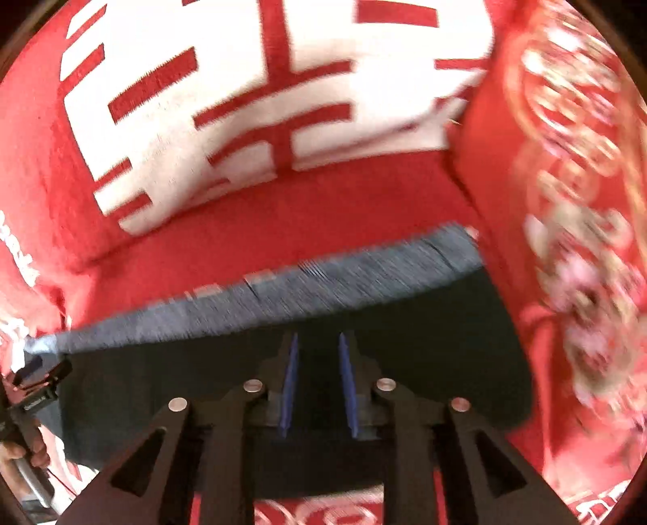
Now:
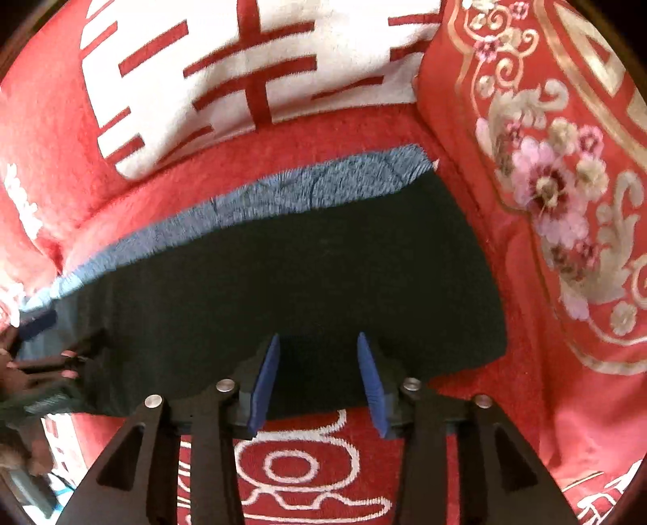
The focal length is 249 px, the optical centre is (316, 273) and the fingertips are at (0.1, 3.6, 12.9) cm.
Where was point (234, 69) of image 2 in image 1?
[258, 118]
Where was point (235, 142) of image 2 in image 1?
[255, 193]
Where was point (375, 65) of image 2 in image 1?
[415, 112]
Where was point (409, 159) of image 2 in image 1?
[458, 247]
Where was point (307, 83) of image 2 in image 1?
[339, 133]
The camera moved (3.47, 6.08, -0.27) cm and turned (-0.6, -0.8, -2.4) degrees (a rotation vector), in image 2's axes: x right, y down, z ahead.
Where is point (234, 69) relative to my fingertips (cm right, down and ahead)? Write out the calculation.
Match in image 1: (258, 118)
Lens distortion: too large to triangulate
Depth by eye ~ 15.1 cm
Right of the camera ~ -7.0 cm
Down from the camera ~ -17.6 cm
Offset = (right, down, depth) - fingertips = (-7.0, -17.6, 15.1) - (0.1, 3.6, 12.9) = (-7.1, -21.2, 2.2) cm
Is that point where the fingertips would close? no
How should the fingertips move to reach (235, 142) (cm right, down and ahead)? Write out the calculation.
Match in image 1: (255, 193)
Lens distortion: too large to triangulate
Depth by eye ~ 22.5 cm
Right of the camera ~ -8.4 cm
Down from the camera ~ -13.7 cm
Offset = (right, down, depth) - fingertips = (-8.4, -13.7, 22.5) - (0.1, 3.6, 12.9) = (-8.5, -17.3, 9.6) cm
Is that point where the fingertips would close? no
